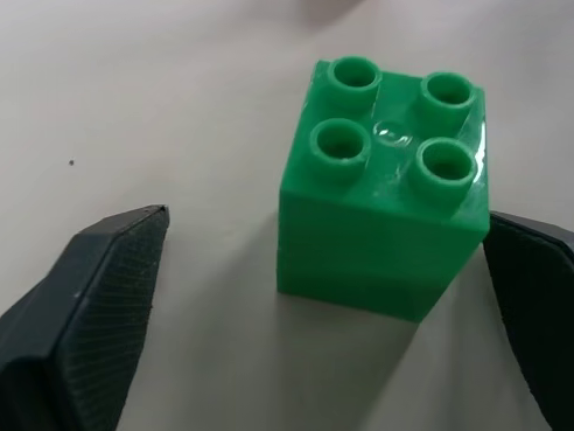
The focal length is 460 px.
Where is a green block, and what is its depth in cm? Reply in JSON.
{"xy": [383, 200], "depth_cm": 7.2}
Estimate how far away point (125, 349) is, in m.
0.074
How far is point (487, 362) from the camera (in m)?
0.092
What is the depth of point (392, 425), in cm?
8.6
